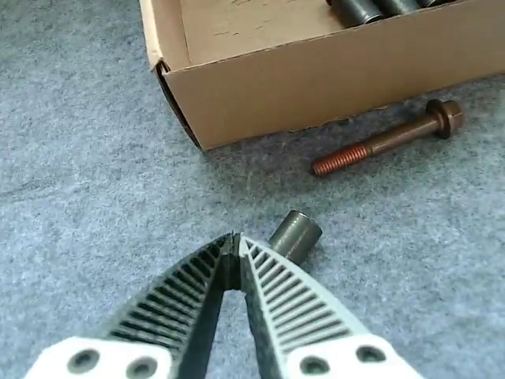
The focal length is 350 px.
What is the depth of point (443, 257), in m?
0.154
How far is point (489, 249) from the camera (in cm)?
15.2
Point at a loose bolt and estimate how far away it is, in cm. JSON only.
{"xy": [387, 140], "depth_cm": 17.3}
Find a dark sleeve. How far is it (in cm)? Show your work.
Location: (297, 235)
Endpoints: (279, 225), (312, 247)
Apparent size = sqrt((312 - 279)**2 + (247 - 225)**2) = 40 px
Actual size ~ 1.7 cm
Depth = focal length * actual size / apparent size = 350 * 1.7 / 40 = 14.9 cm
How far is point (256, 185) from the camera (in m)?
0.182
